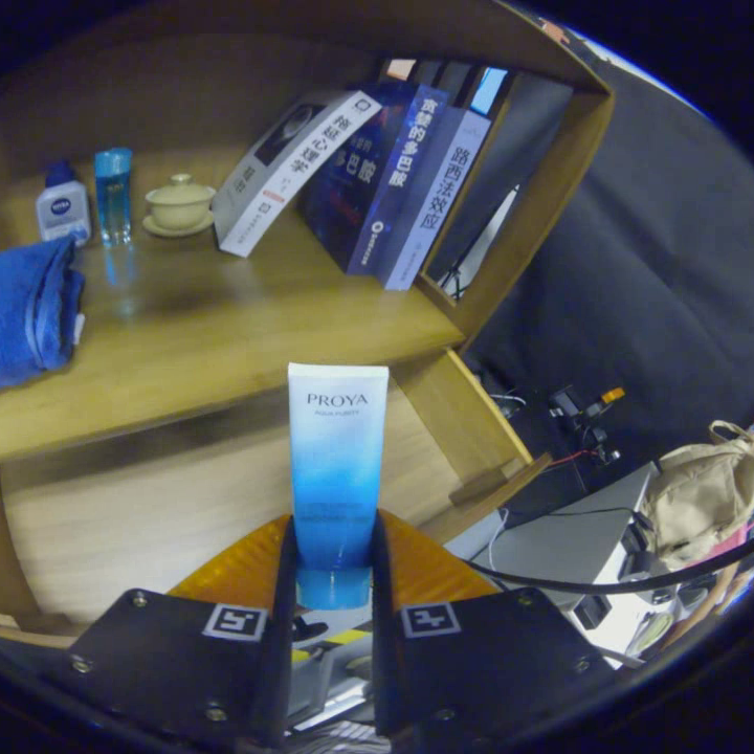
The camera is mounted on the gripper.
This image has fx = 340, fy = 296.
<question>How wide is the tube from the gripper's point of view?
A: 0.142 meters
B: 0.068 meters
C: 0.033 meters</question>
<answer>C</answer>
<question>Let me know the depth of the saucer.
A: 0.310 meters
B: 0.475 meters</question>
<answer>A</answer>
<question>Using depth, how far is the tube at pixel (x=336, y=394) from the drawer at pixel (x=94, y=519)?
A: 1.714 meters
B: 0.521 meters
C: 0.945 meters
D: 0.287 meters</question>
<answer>D</answer>
